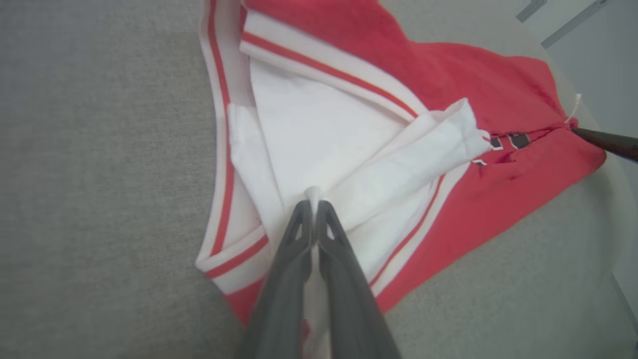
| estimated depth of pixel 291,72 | 12 cm |
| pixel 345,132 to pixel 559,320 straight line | 24 cm |
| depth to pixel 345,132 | 13 cm |
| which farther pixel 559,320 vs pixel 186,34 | Pixel 559,320 |
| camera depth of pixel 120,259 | 9 cm |
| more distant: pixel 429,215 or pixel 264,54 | Pixel 429,215 |
